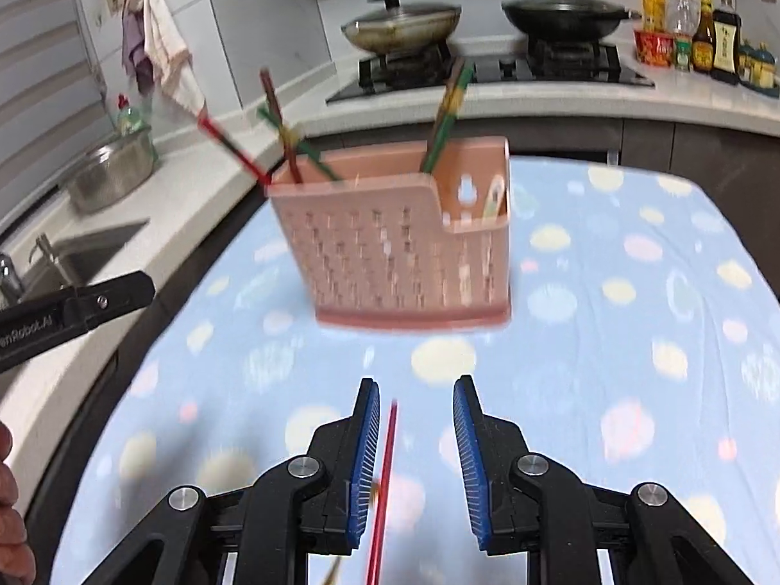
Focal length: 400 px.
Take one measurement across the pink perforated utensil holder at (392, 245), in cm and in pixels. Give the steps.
True size ≈ 16.1 cm
Opposite edges: (386, 144), (397, 329)
Size in pixels = √((397 − 386)² + (329 − 144)²) = 185 px
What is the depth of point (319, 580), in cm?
20.0
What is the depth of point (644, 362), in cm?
28.3
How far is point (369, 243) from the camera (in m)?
0.298
